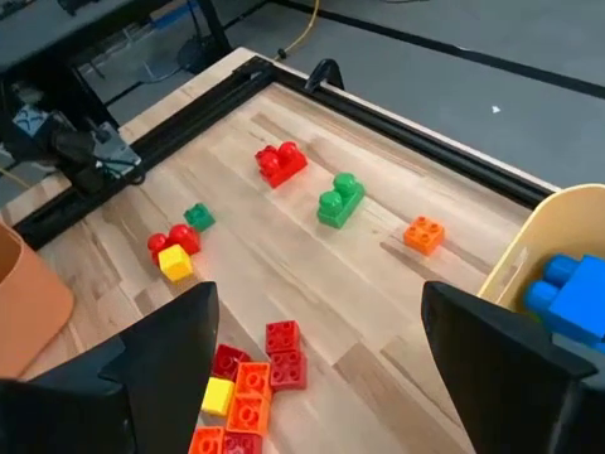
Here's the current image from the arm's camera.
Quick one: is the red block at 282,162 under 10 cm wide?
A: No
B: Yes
B
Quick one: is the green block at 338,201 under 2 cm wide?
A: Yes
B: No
B
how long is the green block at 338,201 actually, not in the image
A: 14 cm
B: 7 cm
B
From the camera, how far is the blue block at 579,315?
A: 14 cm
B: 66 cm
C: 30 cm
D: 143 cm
C
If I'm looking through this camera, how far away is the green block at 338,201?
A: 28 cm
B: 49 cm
B
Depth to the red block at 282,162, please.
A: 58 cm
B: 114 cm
A
